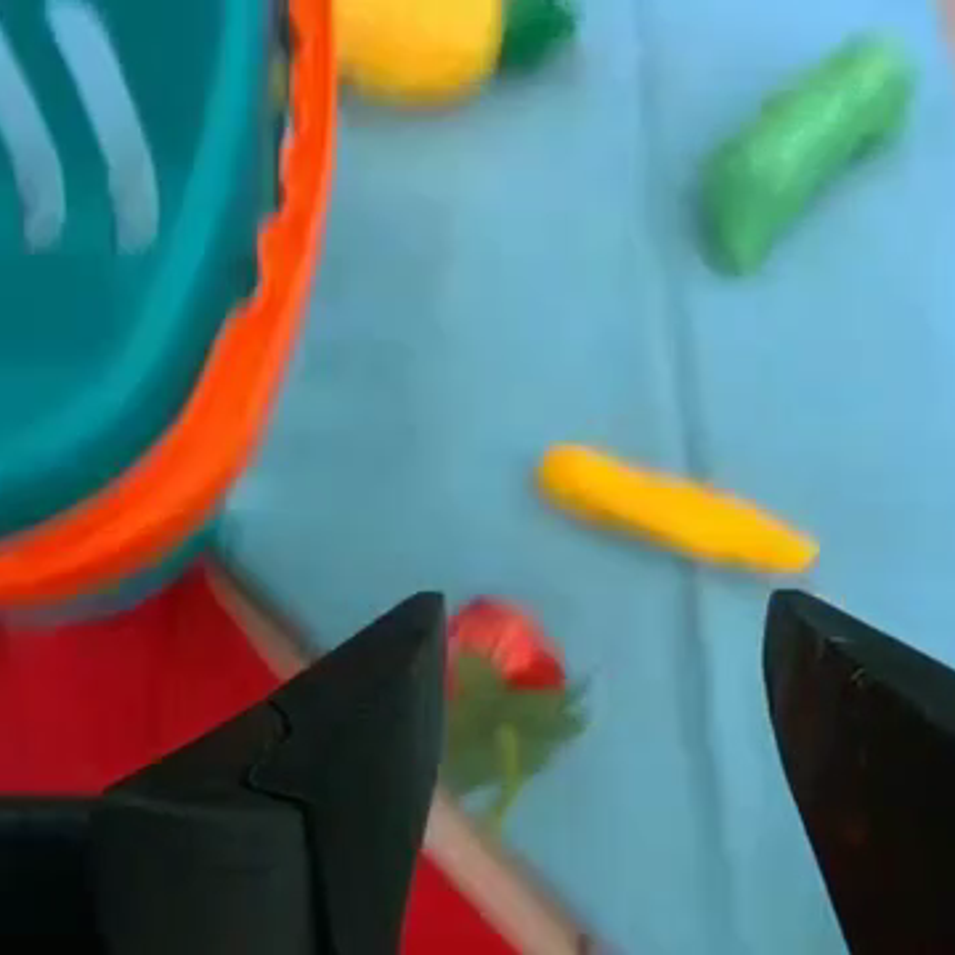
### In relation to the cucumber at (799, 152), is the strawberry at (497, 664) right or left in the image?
Left

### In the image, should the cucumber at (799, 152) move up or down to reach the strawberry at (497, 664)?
Down

